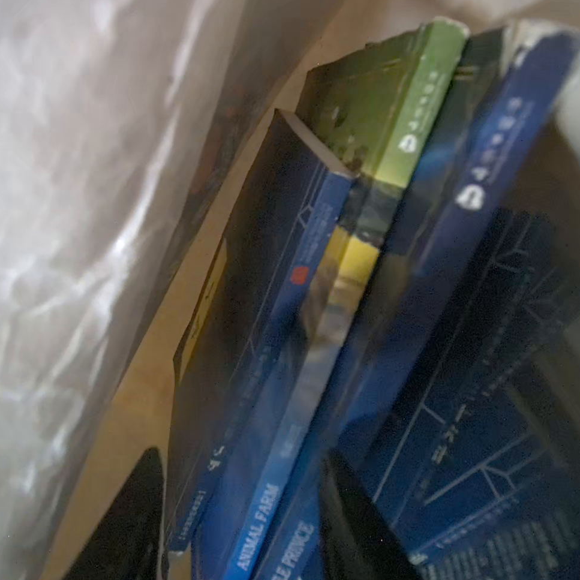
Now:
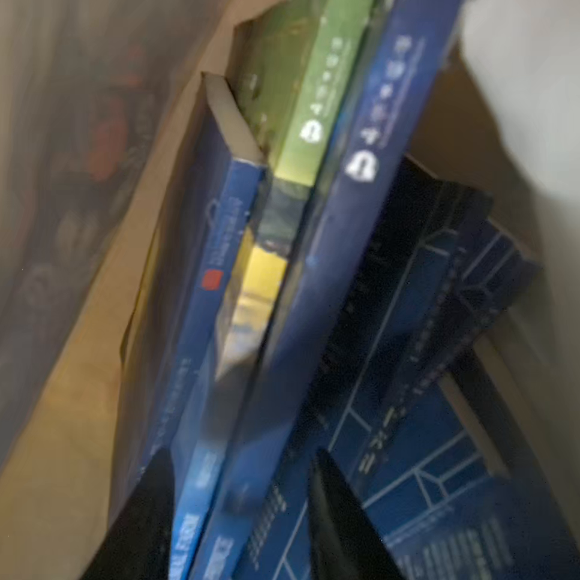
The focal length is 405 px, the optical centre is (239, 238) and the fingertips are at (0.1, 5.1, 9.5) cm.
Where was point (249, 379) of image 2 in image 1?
[338, 356]
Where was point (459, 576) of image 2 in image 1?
[524, 563]
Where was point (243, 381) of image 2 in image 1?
[333, 357]
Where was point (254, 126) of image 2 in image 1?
[338, 148]
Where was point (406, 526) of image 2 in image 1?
[472, 517]
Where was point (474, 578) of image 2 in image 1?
[540, 563]
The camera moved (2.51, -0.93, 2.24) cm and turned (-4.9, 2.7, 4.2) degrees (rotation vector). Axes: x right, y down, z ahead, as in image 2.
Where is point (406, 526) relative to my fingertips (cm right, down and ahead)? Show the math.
Same point in image 1: (472, 517)
Lens distortion: small
Without the rotation = (472, 517) rotated by (4.9, -2.7, -4.2) degrees = (453, 447)
Parallax in y = 447 − 526 = -79 px
Pixels from centre = 447 − 238 = 209 px
Depth = (focal length × move down − pixels from centre × move ahead) ÷ parallax = (405 × (-0.93) − 209 × 2.24) ÷ (-79) = (-376.65 − 468.16) ÷ (-79) = -844.81 ÷ (-79) = 10.7 cm
Right of the camera ≈ 4.4 cm
Down from the camera ≈ 7.1 cm
Offset = (right, down, depth) − fingertips = (4.4, 7.1, 10.7) − (0.1, 5.1, 9.5) = (4.3, 2.0, 1.2) cm
Would the fingertips close on that exact spot? no
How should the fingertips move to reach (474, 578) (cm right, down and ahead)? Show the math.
Same point in image 1: (540, 563)
Lens distortion: small
Without the rotation = (540, 563) rotated by (4.9, -2.7, -4.2) degrees = (515, 481)
Parallax in y = 481 − 578 = -97 px
Pixels from centre = 481 − 238 = 243 px
Depth = (focal length × move down − pixels from centre × move ahead) ÷ parallax = (405 × (-0.93) − 243 × 2.24) ÷ (-97) = (-376.65 − 544.32) ÷ (-97) = -920.97 ÷ (-97) = 9.5 cm
Right of the camera ≈ 5.5 cm
Down from the camera ≈ 7.5 cm
Offset = (right, down, depth) − fingertips = (5.5, 7.5, 9.5) − (0.1, 5.1, 9.5) = (5.4, 2.4, 0.0) cm
Would the fingertips close on that exact spot? no
